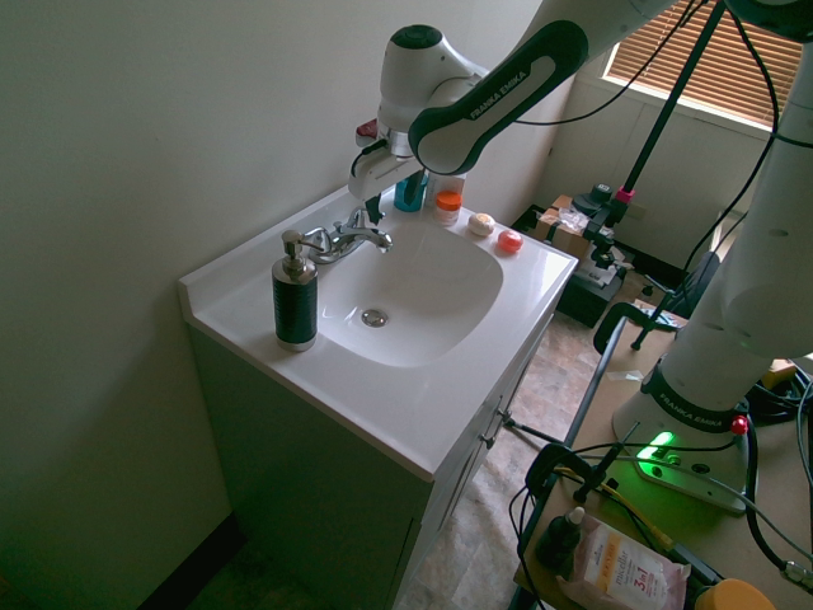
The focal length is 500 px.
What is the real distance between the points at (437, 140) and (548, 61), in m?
0.161
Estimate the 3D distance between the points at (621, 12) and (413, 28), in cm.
28.3
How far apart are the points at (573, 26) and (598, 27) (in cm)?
2.8
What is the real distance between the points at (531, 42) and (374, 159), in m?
0.314
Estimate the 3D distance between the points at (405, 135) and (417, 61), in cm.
11.8
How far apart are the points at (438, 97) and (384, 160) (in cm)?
15.6
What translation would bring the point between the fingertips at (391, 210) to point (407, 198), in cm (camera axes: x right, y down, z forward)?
2.9, -2.5, 1.2
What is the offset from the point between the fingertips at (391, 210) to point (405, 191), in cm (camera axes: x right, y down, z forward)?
2.7, -3.7, 0.2
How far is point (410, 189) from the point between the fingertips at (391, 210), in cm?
5.3
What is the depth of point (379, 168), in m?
0.810
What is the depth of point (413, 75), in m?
0.689
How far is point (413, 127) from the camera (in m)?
0.672
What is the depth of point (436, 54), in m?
0.675
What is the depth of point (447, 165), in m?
0.675
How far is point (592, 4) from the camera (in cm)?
52.8
